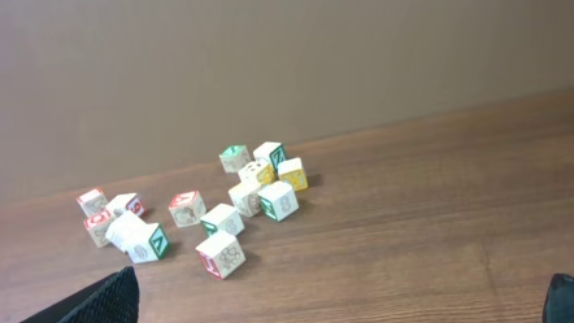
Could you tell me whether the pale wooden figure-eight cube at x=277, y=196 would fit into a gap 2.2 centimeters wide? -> No.
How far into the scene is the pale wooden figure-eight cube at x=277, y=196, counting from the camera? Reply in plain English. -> It's about 46.1 centimeters away.
